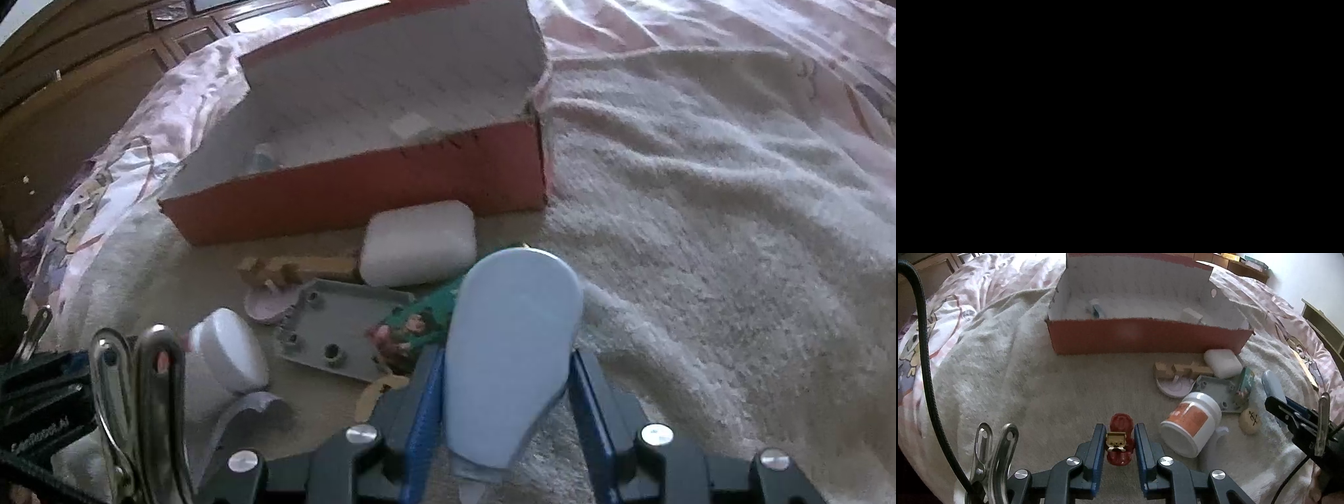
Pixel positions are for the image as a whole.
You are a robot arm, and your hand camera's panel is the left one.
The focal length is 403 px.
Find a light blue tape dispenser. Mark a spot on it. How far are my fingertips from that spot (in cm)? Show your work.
Where the fingertips would meet: pixel (506, 365), depth ~ 12.9 cm
Light blue tape dispenser: pixel (511, 351), depth ~ 11.3 cm
Forward = object depth - fingertip depth = 11.3 - 12.9 = -1.6 cm
Right of the fingertips ~ 0.1 cm
Down from the fingertips ~ -0.9 cm
Total distance = sqrt(forward**2 + right**2 + down**2) = sqrt((-1.6)**2 + 0.1**2 + (-0.9)**2) = 1.8 cm
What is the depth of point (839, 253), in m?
0.137
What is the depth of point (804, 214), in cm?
15.7
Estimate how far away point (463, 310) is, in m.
0.122
